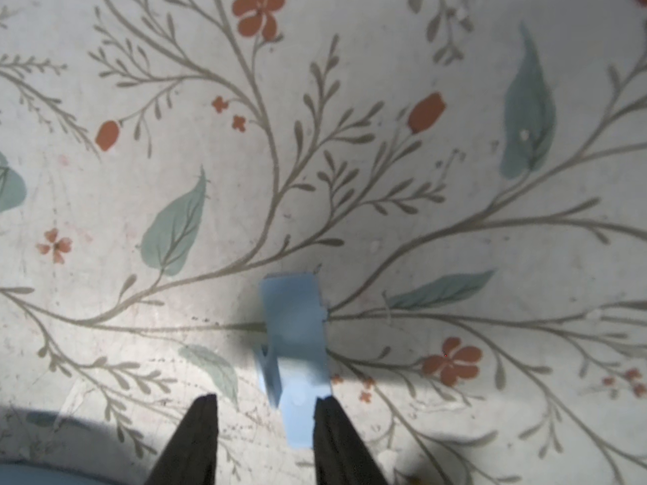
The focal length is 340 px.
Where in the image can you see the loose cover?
[294, 324]

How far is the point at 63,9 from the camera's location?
0.248 ft

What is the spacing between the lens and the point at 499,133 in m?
0.094

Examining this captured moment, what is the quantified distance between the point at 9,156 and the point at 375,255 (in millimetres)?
112

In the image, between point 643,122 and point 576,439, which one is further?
point 576,439

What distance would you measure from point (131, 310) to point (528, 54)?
5.09 inches

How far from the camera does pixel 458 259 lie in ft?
0.341

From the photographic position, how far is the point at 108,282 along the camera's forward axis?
99mm

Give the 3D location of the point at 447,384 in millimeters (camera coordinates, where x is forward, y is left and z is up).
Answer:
(116, -37, -41)

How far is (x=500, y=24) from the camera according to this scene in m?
0.086

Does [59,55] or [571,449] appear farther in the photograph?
[571,449]

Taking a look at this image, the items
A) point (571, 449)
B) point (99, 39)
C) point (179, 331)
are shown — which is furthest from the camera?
point (571, 449)

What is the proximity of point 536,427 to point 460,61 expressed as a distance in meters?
0.107

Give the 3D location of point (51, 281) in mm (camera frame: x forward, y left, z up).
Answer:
(98, 89, -12)

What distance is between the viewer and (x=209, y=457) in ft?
0.285

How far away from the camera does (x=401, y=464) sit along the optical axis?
0.125 m

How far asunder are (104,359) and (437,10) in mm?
139

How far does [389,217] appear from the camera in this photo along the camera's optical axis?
0.099 meters
